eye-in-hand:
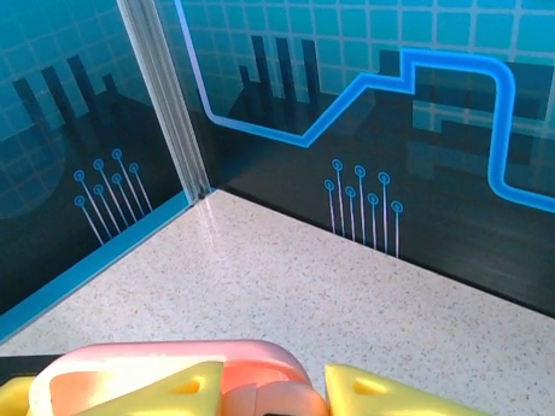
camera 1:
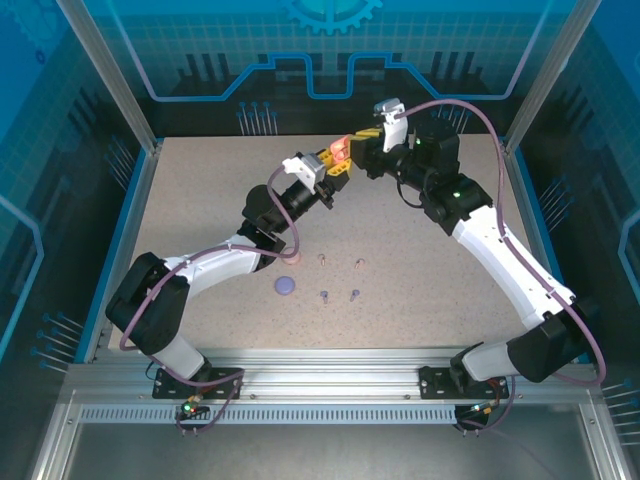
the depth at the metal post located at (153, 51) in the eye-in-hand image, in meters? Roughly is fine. 0.77 m
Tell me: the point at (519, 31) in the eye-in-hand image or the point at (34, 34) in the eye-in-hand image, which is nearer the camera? the point at (519, 31) in the eye-in-hand image
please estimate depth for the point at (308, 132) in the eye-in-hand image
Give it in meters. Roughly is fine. 0.66 m
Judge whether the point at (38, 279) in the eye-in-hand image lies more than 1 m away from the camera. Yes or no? no
